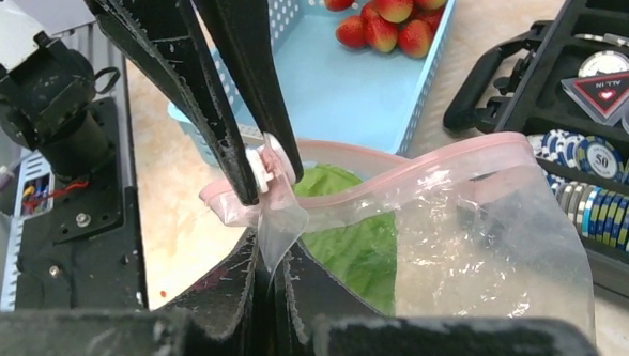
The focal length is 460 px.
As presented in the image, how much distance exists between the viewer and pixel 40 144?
416 millimetres

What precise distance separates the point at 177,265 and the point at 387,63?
315 mm

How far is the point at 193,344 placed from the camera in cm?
3.7

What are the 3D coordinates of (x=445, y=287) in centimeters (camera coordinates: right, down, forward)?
(4.6, 3.8, 16.7)

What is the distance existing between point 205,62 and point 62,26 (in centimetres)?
71.0

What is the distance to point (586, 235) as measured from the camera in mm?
318

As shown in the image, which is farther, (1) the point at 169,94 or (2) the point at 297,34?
(2) the point at 297,34

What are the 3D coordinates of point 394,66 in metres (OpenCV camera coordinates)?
(0.088, -0.125, 0.520)

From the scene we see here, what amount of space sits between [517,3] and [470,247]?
19.70 inches

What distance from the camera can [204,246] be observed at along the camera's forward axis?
414 millimetres

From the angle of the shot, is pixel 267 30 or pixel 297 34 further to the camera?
pixel 297 34

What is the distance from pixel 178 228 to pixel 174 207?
0.026m

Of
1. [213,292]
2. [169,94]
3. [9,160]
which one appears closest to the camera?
[213,292]

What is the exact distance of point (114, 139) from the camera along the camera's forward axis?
0.503 metres

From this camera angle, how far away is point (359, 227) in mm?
168

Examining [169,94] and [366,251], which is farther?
[366,251]

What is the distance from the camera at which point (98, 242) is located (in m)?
0.427

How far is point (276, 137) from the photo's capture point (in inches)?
4.87

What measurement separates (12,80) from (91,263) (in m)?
0.173

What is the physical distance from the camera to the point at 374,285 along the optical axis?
0.539 feet

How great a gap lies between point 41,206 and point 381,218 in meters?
0.429

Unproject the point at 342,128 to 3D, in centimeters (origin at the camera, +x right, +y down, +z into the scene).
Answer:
(2.8, -5.0, 47.3)

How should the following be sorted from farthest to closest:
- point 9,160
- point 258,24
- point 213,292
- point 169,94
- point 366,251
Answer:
point 9,160 > point 366,251 > point 169,94 > point 258,24 > point 213,292
